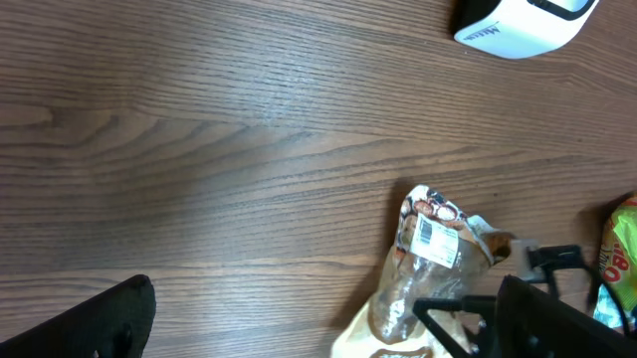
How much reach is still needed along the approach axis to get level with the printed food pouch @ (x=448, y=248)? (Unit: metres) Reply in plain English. In the pointing direction, the distance still to close between the jaws and the printed food pouch @ (x=448, y=248) is 0.175 m.
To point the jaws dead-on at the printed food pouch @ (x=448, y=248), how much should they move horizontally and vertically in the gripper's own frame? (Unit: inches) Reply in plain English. To center the printed food pouch @ (x=448, y=248) on the tool axis, the gripper moves 4.8 in to the right and 4.7 in down.
